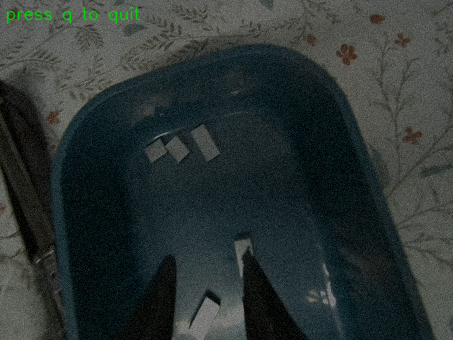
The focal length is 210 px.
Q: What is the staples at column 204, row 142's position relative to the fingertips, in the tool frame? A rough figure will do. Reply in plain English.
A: Shift 0 cm to the left, 1 cm up and 9 cm forward.
